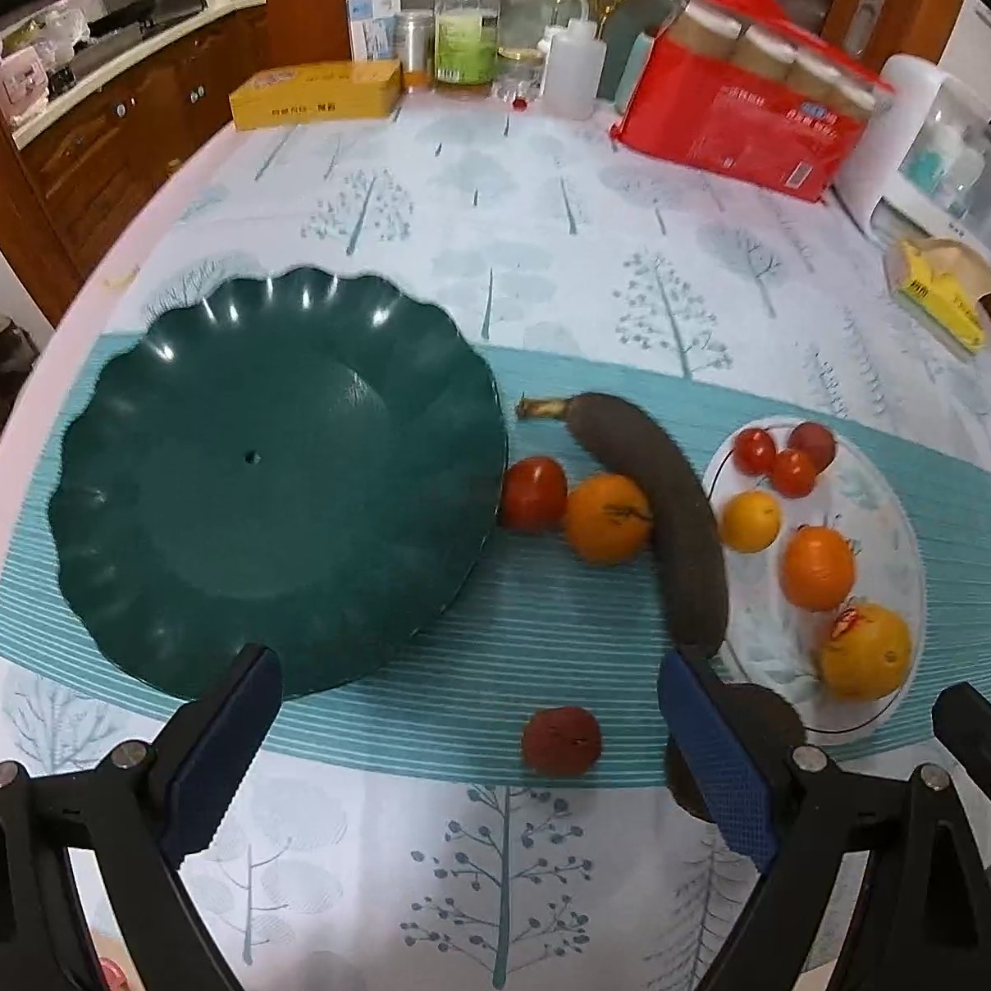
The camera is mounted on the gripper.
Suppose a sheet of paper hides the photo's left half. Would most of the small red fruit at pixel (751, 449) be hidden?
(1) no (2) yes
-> (1)
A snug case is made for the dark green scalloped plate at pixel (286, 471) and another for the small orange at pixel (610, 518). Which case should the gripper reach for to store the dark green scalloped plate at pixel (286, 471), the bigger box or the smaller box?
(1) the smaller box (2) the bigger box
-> (2)
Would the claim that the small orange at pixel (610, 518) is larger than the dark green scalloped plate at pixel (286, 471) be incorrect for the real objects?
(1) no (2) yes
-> (2)
